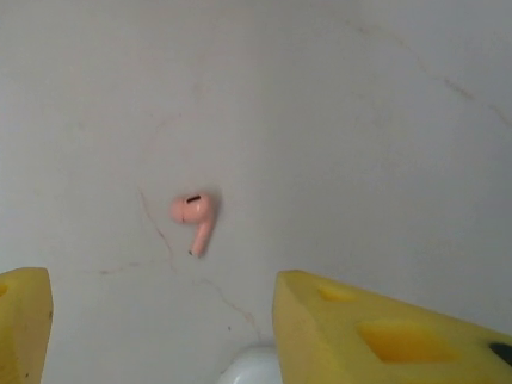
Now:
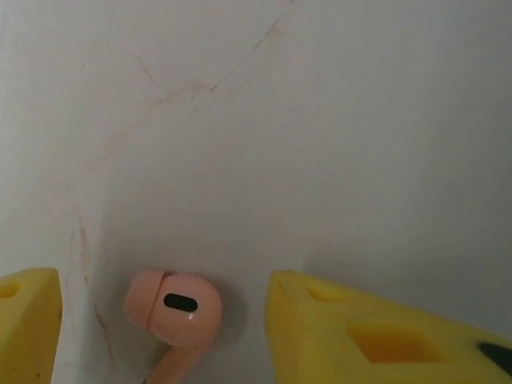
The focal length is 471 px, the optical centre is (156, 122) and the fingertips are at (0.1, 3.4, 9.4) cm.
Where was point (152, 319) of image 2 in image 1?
[184, 216]
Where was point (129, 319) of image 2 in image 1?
[173, 223]
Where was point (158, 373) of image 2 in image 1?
[196, 244]
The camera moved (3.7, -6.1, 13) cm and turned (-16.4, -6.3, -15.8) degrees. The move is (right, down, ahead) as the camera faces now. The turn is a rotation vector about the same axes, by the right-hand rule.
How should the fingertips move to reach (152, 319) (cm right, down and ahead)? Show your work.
Match in image 1: (184, 216)
Lens distortion: small
Corrected for the turn = (184, 216) rotated by (16.4, 6.3, 15.8) degrees = (227, 93)
Disparity in y = 93 − 319 = -226 px
Pixels from centre = 93 − 122 = -29 px
Depth = (focal length × move down − pixels from centre × move ahead) / disparity = (471 × (-6.1) − (-29) × 13) / (-226) = (-2873.1 − (-377)) / (-226) = -2496.1 / (-226) = 11.0 cm
Right of the camera = (x − centre x) × depth / focal length = (152 − 156) × 11.0 / 471 = -0.1 cm
Down from the camera = (y − centre y) × depth / focal length = (319 − 122) × 11.0 / 471 = 4.6 cm
From the fingertips = (right, down, depth) − fingertips = (-0.1, 4.6, 11.0) − (0.1, 3.4, 9.4) = (-0.2, 1.2, 1.6) cm
If I closed now, would that point be between the fingertips? no
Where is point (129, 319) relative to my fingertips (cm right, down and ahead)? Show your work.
Match in image 1: (173, 223)
Lens distortion: small
Corrected for the turn = (173, 223) rotated by (16.4, 6.3, 15.8) degrees = (215, 96)
Disparity in y = 96 − 319 = -223 px
Pixels from centre = 96 − 122 = -26 px
Depth = (focal length × move down − pixels from centre × move ahead) / disparity = (471 × (-6.1) − (-26) × 13) / (-223) = (-2873.1 − (-338)) / (-223) = -2535.1 / (-223) = 11.4 cm
Right of the camera = (x − centre x) × depth / focal length = (129 − 156) × 11.4 / 471 = -0.7 cm
Down from the camera = (y − centre y) × depth / focal length = (319 − 122) × 11.4 / 471 = 4.8 cm
From the fingertips = (right, down, depth) − fingertips = (-0.7, 4.8, 11.4) − (0.1, 3.4, 9.4) = (-0.8, 1.4, 2.0) cm
If I closed now, would that point be between the fingertips? no
